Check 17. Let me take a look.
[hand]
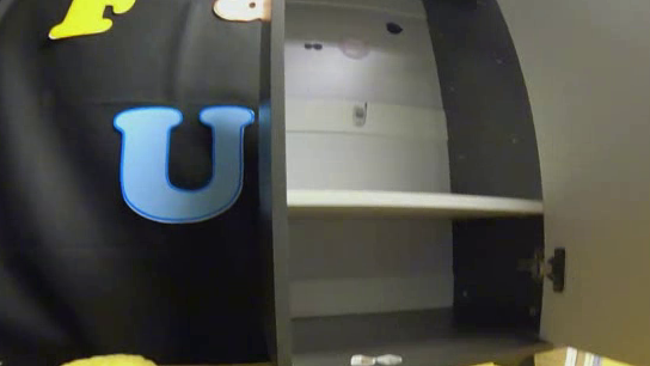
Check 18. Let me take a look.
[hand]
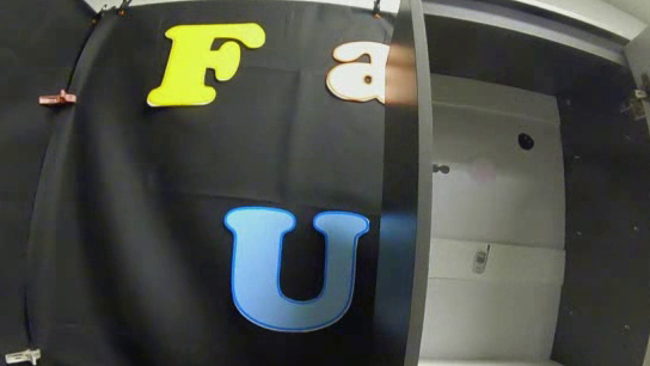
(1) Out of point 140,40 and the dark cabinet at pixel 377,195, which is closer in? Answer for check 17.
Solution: dark cabinet at pixel 377,195
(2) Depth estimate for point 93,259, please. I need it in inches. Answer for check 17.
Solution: 27.9
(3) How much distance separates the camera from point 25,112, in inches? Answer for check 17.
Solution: 28.7
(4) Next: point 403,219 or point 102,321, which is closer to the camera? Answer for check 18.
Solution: point 403,219
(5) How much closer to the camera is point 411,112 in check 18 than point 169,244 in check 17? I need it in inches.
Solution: 12.7
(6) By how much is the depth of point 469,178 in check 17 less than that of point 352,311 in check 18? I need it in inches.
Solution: 5.2
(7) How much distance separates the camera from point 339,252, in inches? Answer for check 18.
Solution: 33.4
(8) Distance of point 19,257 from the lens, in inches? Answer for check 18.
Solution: 26.9
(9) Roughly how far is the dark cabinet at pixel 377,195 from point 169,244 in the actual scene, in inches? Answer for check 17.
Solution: 21.9
